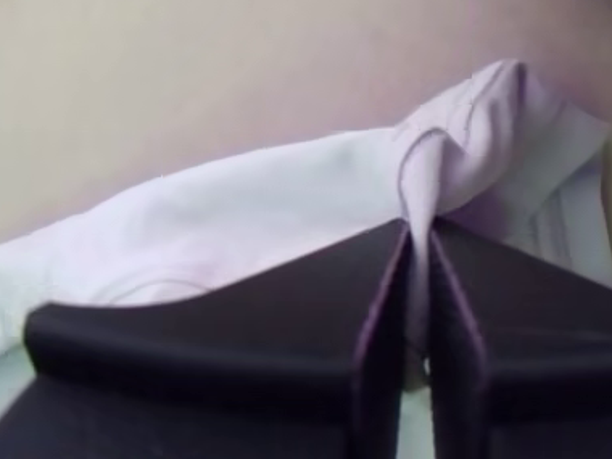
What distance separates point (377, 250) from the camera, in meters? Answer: 0.084 m
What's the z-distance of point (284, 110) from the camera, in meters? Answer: 0.220 m
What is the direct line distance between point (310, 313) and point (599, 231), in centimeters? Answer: 14.7 cm
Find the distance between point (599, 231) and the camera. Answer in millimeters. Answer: 169 mm
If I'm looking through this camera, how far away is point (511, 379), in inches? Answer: 1.5 in
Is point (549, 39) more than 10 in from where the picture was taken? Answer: no
